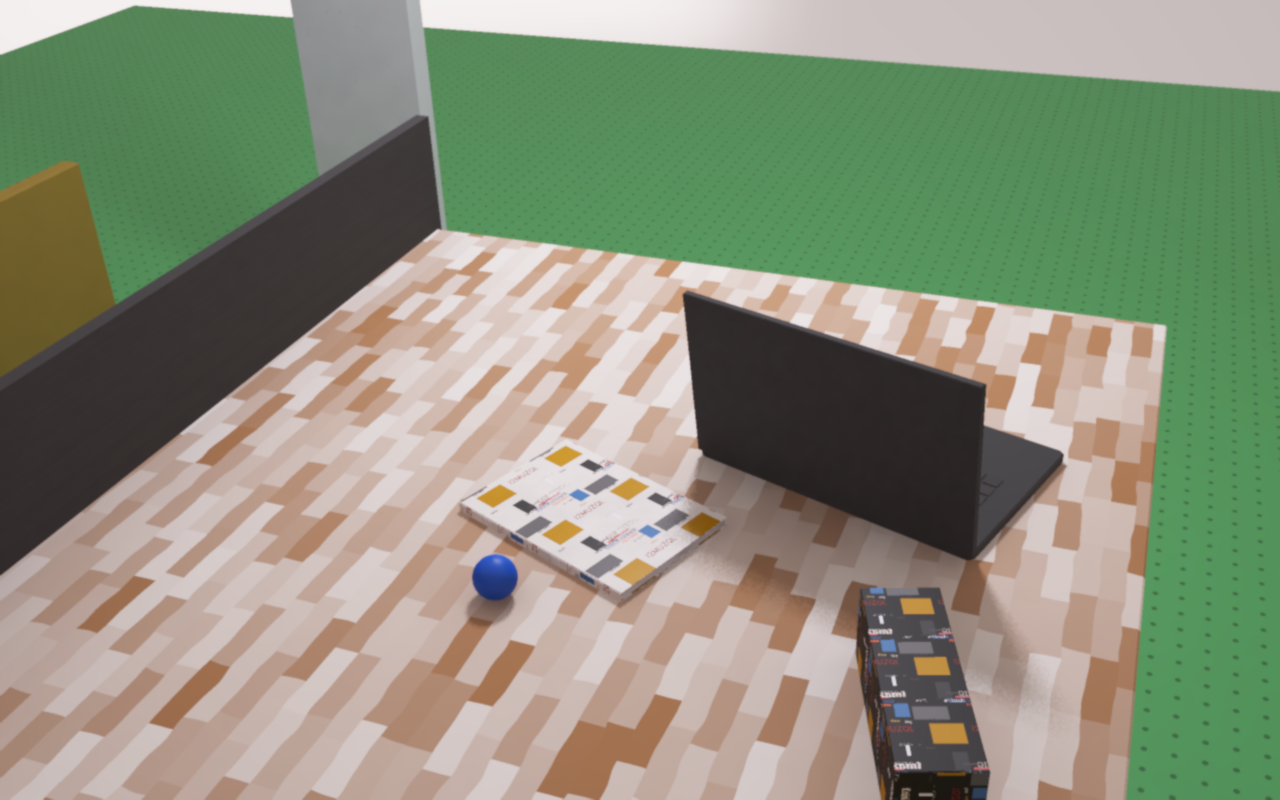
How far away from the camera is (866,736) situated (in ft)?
3.472

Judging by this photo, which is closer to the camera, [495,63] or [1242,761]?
[1242,761]

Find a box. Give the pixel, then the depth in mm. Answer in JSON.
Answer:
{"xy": [917, 698], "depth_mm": 990}

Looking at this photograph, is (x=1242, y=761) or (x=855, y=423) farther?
(x=1242, y=761)

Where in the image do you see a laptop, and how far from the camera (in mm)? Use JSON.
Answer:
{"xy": [856, 428], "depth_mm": 1247}

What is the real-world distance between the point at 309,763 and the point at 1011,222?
3.211 m

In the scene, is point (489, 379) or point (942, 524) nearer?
point (942, 524)

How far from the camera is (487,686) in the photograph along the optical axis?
112.2 centimetres

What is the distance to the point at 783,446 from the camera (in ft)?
4.354

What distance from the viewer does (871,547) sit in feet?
4.175

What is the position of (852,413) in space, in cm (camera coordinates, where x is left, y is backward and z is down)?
(-20.2, -124.0, 1.3)

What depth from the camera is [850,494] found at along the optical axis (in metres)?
1.302

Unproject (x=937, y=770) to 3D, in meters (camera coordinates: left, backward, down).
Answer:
(-0.212, -0.928, 0.263)

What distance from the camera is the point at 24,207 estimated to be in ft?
7.669

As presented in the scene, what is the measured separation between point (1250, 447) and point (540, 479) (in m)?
1.991

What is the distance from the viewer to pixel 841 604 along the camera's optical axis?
3.939 ft

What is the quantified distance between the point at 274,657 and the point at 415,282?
76.9 centimetres

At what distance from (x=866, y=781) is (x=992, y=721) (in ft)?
0.419

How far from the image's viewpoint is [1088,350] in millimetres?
1596
